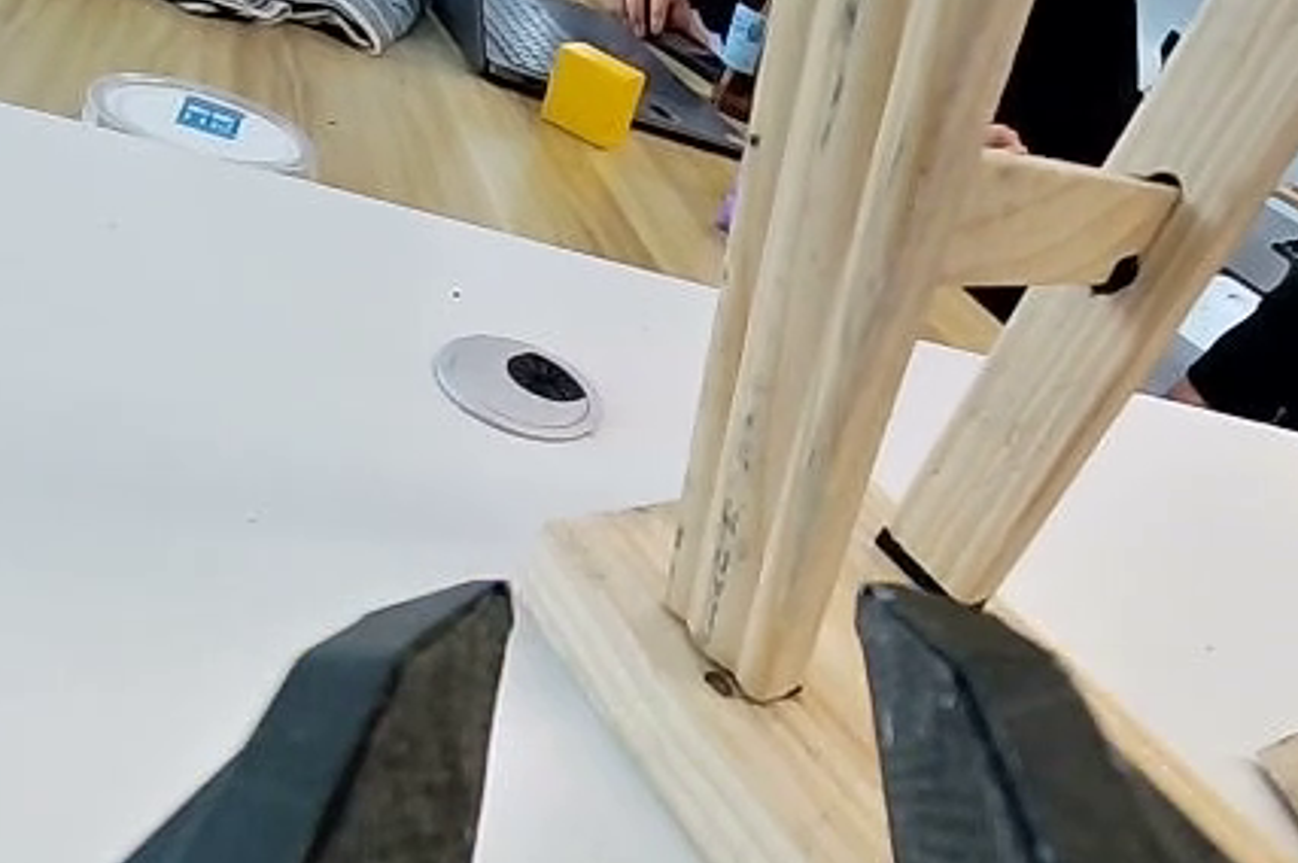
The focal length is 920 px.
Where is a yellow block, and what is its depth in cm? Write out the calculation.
Location: (594, 92)
Edge pixels: (550, 74), (634, 116)
Span in pixels = √((634 − 550)² + (116 − 74)²) = 94 px
Real span ≈ 6.4 cm
Distance = focal length × real span ÷ span in pixels = 920 × 6.4 ÷ 94 = 62.6 cm
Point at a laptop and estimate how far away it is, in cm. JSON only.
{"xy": [487, 31], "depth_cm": 72.1}
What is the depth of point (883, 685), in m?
0.09
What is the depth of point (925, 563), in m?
0.28
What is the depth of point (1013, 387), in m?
0.26
